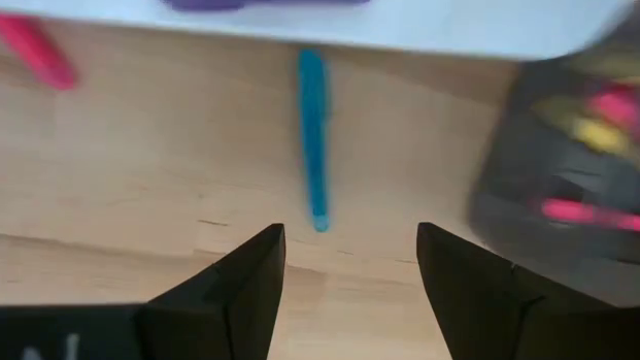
1. distance from camera to the surface at (556,101)? Reply in plain English.
The depth of the surface at (556,101) is 5.8 inches.
2. what depth is the surface at (378,50) at
Reply in plain English.
From where the picture was taken, the surface at (378,50) is about 6.4 inches away.
3. the depth at the surface at (631,75)? Reply in plain English.
The distance between the lens and the surface at (631,75) is 6.9 inches.
4. What distance is the surface at (357,195) from the camera at? Reply in plain English.
The range from the camera to the surface at (357,195) is 7.2 inches.
5. I'd like the distance from the camera to the surface at (399,44). Reply in plain English.
The range from the camera to the surface at (399,44) is 4.5 inches.
